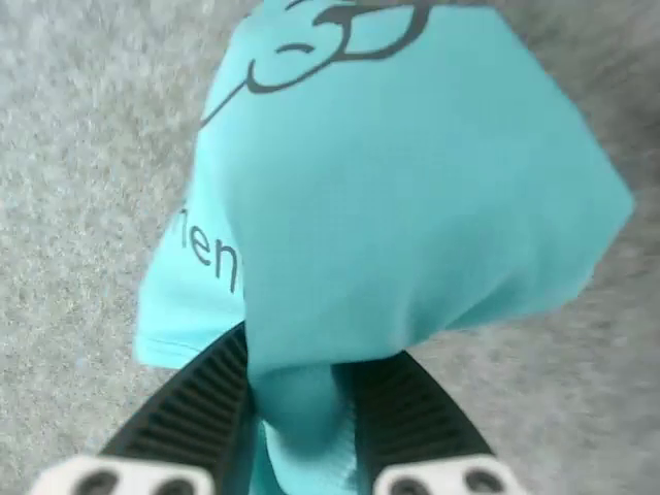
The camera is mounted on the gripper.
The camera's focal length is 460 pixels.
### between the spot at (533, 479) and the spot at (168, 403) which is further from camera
the spot at (533, 479)

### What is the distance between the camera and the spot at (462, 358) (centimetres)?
19.4 cm

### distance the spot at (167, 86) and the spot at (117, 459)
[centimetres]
16.6 cm

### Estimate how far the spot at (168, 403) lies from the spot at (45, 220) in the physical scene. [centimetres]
18.4 cm

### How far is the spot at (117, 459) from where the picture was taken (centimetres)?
7.5 cm

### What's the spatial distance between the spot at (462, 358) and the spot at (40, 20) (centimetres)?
23.7 cm

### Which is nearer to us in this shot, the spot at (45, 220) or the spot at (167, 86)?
the spot at (167, 86)

